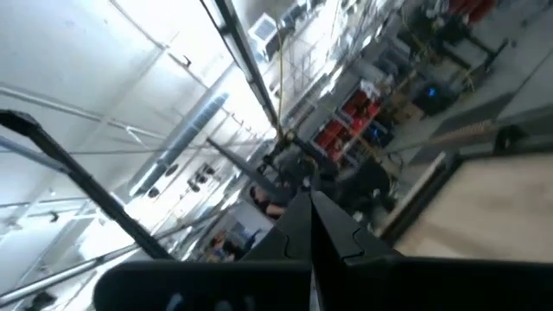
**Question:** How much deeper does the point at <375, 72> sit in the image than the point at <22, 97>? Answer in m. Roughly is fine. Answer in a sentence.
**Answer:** From the camera, the point at <375, 72> is more distant than the point at <22, 97> by 2.6 m.

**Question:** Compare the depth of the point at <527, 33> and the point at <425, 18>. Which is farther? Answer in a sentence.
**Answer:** Between the point at <527, 33> and the point at <425, 18>, the one lying at greater depth is the point at <425, 18>.

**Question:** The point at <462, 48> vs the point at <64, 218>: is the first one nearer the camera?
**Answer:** No

